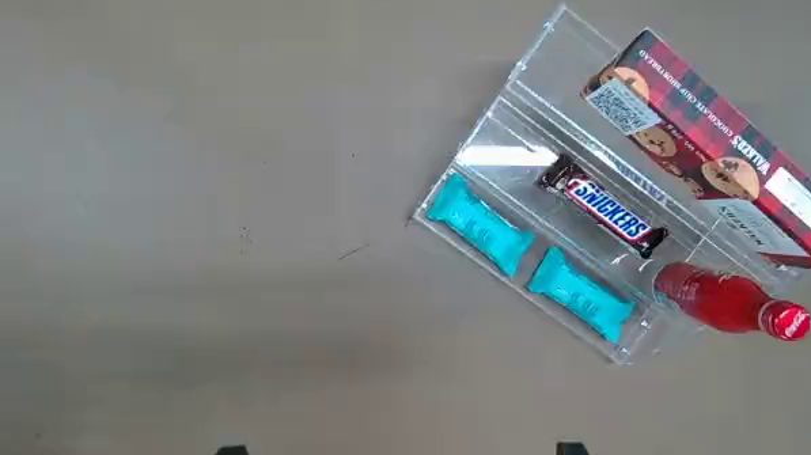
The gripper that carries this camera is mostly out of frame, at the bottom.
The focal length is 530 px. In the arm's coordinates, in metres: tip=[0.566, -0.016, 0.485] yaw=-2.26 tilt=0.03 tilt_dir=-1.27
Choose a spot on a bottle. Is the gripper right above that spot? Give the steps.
Bottle: pixel (726, 300)
Where the gripper would land: (424, 271)
Gap right in the picture ≈ 0.254 m
Gap up in the picture ≈ -0.007 m
Picture right, in the arm's axes = (cos(yaw), sin(yaw)) = (cos(-2.26), sin(-2.26)) = (-0.636, -0.772)
Picture up, in the arm's axes = (-sin(yaw), cos(yaw)) = (0.772, -0.636)
Move = gap right × picture right + gap up × picture up = 0.254 × (-0.636, -0.772) + (-0.007) × (0.772, -0.636) = (-0.167, -0.192) m
Goal = tip + move = (0.566, -0.016) + (-0.167, -0.192) = (0.399, -0.208) m
Distance to move = √((-0.167)² + (-0.192)²) = 0.254 m
Lined up (within 0.02 m)? 0.254 ≥ 0.02, so no
